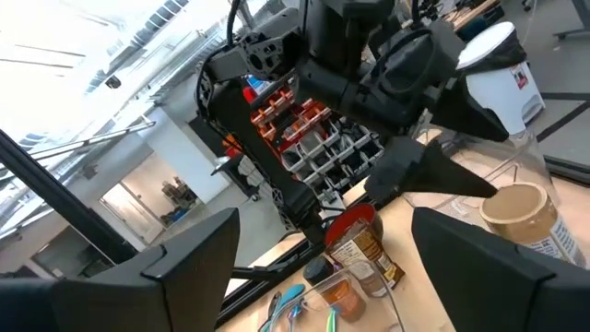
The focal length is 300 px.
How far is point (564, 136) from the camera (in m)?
1.61
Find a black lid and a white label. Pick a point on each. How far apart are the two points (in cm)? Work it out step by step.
Black lid: at (318, 270), depth ≈ 43.4 cm
White label: at (348, 254), depth ≈ 43.5 cm
Difference in the image plane ≈ 5.1 cm
Depth difference = 43.5 - 43.4 = 0.1 cm
Distance = sqrt(difference in the image plane^2 + depth difference^2) = sqrt(5.1^2 + 0.1^2) = 5.1 cm
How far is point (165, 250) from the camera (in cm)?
7.0
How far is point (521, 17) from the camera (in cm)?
347.3
